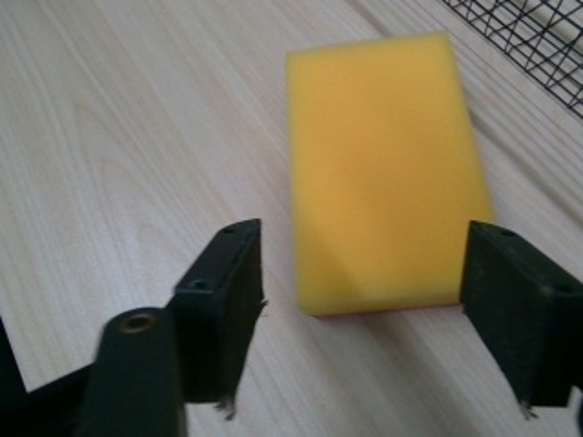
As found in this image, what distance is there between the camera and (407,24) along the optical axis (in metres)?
0.199

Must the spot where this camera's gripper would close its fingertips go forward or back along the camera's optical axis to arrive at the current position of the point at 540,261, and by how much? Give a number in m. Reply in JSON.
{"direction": "back", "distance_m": 0.039}

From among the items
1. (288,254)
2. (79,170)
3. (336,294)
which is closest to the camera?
(336,294)

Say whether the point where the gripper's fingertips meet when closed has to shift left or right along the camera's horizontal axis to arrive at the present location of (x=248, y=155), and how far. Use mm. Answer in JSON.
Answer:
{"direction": "left", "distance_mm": 38}

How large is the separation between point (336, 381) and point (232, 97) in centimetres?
14.2

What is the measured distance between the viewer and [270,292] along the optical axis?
0.538ft

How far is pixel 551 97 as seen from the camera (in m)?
0.170

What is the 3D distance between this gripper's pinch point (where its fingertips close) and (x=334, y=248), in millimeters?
25

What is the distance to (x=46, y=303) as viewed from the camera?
0.181 m

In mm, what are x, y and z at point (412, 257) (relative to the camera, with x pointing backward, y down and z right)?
(-130, 13, 41)

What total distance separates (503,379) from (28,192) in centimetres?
22.8

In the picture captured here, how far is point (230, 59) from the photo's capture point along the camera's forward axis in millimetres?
212

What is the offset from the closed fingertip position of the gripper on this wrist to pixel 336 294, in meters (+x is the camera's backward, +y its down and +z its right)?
(-0.020, 0.019, -0.003)

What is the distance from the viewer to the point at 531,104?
171mm

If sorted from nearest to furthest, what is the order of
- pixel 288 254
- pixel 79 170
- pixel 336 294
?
pixel 336 294, pixel 288 254, pixel 79 170

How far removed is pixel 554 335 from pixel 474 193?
77 millimetres

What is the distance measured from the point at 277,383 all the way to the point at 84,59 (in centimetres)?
20.5

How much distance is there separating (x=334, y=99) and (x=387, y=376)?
0.353 feet

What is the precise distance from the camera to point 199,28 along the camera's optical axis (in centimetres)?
22.4

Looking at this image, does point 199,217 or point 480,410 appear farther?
point 199,217

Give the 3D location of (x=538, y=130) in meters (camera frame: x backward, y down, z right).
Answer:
(-0.166, -0.039, 0.109)

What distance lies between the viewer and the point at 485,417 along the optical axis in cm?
13.3

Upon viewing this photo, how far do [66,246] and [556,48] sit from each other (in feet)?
0.814

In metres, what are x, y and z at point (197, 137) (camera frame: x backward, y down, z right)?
(-0.198, -0.040, -0.045)

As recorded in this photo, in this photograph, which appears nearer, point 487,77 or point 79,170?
point 487,77

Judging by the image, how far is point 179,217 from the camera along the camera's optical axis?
0.604 ft

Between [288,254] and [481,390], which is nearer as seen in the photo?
[481,390]
